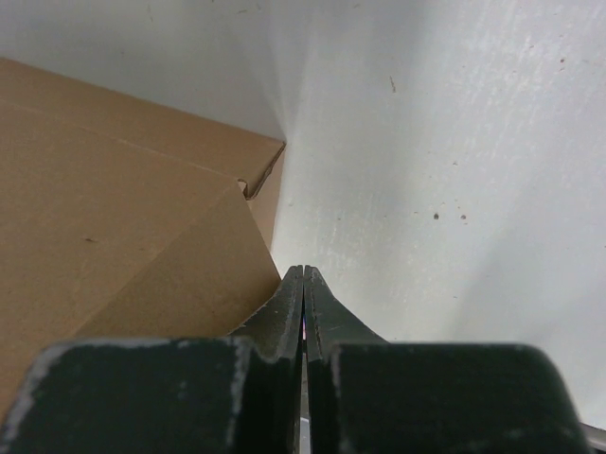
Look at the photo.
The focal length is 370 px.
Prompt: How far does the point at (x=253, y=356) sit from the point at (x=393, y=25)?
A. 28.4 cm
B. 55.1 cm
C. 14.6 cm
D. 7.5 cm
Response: C

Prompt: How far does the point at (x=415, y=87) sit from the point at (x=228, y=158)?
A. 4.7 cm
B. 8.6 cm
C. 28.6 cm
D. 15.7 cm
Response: B

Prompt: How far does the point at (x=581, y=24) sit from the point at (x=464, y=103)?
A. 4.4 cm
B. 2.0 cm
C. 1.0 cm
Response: A

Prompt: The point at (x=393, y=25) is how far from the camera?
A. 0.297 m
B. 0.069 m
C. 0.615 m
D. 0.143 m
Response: D

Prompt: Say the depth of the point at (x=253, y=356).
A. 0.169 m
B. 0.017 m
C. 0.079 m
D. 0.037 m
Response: D

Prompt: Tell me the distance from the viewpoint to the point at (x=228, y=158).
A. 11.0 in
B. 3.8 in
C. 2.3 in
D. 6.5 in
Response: D

